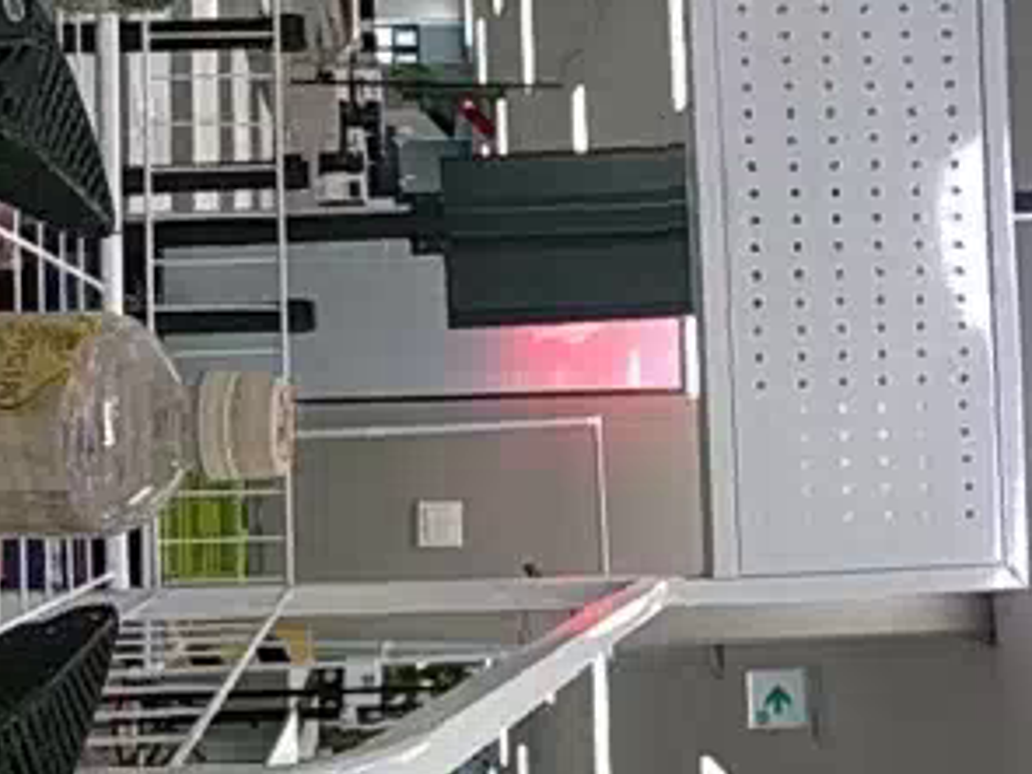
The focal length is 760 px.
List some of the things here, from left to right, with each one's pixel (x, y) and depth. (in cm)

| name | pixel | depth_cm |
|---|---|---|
| white light switch | [439, 523] | 204.8 |
| white perforated metal panel | [855, 243] | 44.2 |

